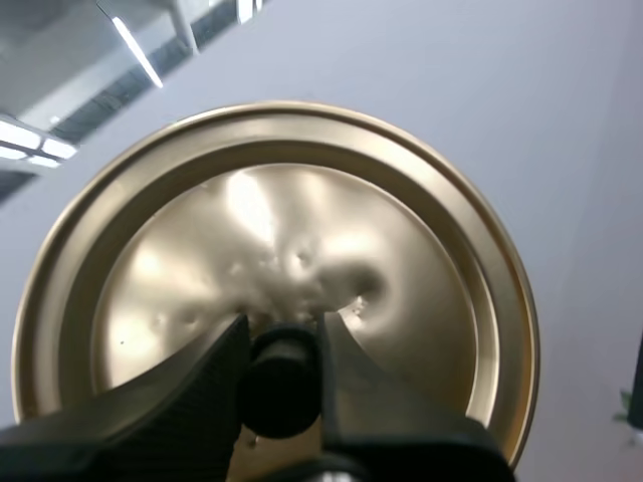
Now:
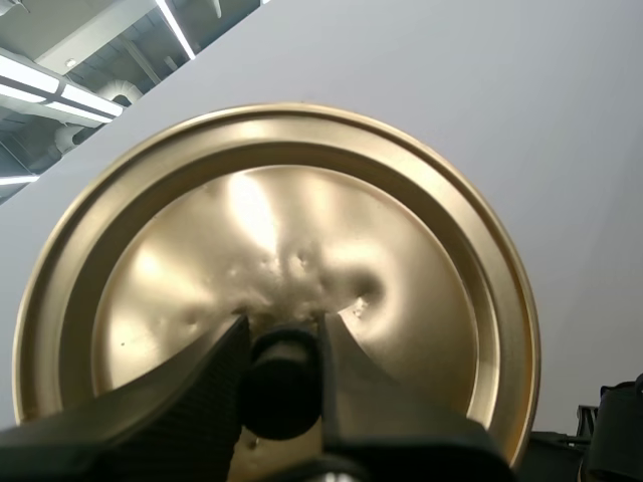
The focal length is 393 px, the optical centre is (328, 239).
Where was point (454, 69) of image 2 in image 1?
[403, 79]
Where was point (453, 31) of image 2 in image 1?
[399, 42]
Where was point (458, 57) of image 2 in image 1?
[406, 67]
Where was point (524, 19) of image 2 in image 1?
[467, 27]
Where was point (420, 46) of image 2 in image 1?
[368, 59]
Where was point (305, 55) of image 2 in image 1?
[253, 73]
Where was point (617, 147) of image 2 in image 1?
[571, 147]
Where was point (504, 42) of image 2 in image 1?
[450, 50]
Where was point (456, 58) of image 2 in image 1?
[404, 68]
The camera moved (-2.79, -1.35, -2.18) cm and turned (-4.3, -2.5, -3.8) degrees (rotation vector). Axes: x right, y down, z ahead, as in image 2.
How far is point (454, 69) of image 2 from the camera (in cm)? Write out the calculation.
In image 1: (403, 79)
Lens distortion: small
Without the rotation = (403, 79) rotated by (4.3, 2.5, 3.8) degrees = (436, 48)
Shift in y = 48 - 69 = -21 px
Pixels from centre = 48 - 239 = -191 px
Depth = (focal length * move down - pixels from centre * move ahead) / shift = (393 * (-1.35) - (-191) * (-2.18)) / (-21) = (-530.55 - 416.38) / (-21) = -946.93 / (-21) = 45.1 cm
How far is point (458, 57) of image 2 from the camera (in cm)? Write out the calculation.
In image 1: (406, 67)
Lens distortion: small
Without the rotation = (406, 67) rotated by (4.3, 2.5, 3.8) degrees = (440, 35)
Shift in y = 35 - 57 = -22 px
Pixels from centre = 35 - 239 = -204 px
Depth = (focal length * move down - pixels from centre * move ahead) / shift = (393 * (-1.35) - (-204) * (-2.18)) / (-22) = (-530.55 - 444.72) / (-22) = -975.27 / (-22) = 44.3 cm
